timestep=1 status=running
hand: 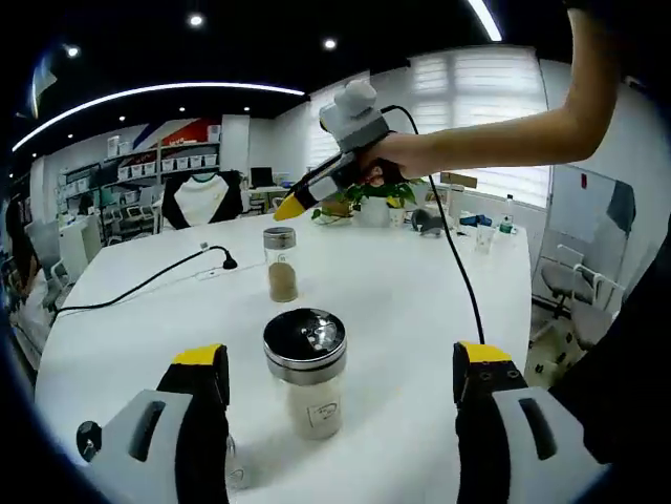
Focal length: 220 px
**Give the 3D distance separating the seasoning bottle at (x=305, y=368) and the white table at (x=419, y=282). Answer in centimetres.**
I get 39.9 cm.

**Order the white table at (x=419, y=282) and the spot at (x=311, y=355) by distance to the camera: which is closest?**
The spot at (x=311, y=355), I think.

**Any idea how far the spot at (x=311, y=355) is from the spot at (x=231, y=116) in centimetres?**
My estimate is 573.0 cm.

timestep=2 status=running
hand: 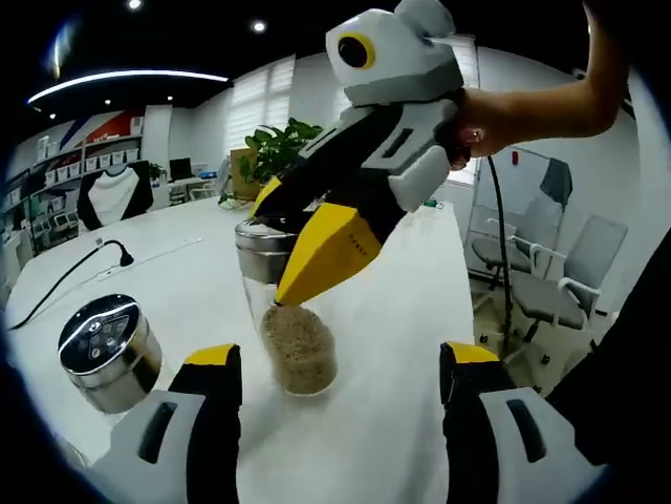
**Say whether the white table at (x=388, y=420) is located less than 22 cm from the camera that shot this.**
Yes.

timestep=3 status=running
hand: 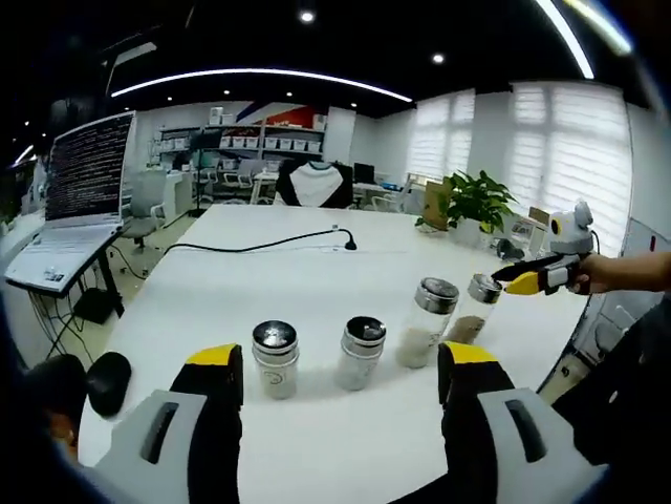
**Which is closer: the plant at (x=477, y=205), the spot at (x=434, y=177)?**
The plant at (x=477, y=205) is nearer the lens.

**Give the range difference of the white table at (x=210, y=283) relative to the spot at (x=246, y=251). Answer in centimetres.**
Looks like -16.9 cm.

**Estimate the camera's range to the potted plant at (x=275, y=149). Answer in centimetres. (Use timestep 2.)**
Its depth is about 71.5 cm.

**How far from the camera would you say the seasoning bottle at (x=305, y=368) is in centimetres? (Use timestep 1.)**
Maybe 10.8 cm.

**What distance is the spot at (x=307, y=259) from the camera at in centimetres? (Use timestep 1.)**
Estimated at 56.4 cm.

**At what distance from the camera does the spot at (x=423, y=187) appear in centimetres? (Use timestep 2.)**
About 8.6 cm from the camera.

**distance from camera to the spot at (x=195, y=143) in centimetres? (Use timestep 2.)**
About 397.4 cm.

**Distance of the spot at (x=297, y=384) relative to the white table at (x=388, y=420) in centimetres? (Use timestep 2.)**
Straight line: 7.9 cm.

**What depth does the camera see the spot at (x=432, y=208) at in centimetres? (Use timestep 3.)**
It's roughly 117.6 cm from the lens.

